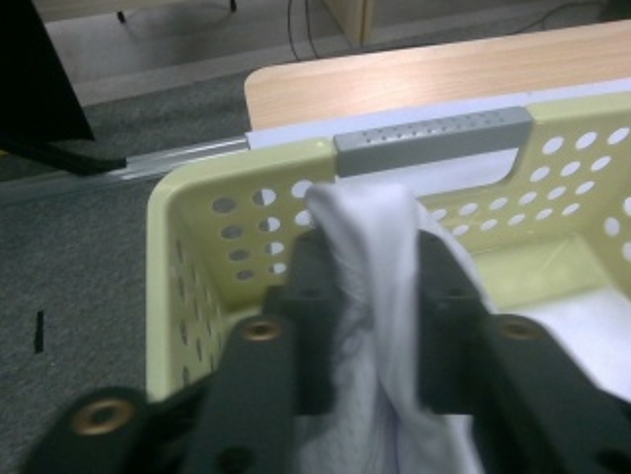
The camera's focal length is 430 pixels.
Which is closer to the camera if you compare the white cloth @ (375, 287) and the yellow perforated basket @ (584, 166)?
the white cloth

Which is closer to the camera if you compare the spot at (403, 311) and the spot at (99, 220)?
the spot at (403, 311)

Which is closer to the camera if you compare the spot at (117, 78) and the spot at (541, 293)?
the spot at (541, 293)

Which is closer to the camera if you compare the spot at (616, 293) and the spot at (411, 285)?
the spot at (411, 285)

